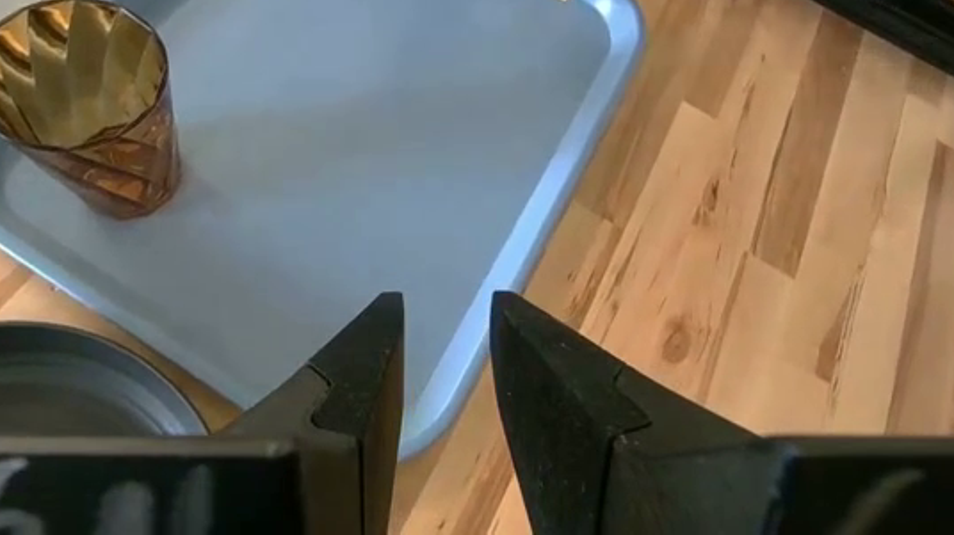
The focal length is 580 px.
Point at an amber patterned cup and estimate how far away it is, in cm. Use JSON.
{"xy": [66, 73], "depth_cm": 31.4}
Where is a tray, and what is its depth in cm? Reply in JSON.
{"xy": [399, 89], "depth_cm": 44.1}
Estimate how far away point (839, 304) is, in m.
0.44
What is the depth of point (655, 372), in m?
0.39
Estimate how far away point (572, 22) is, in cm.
49.8
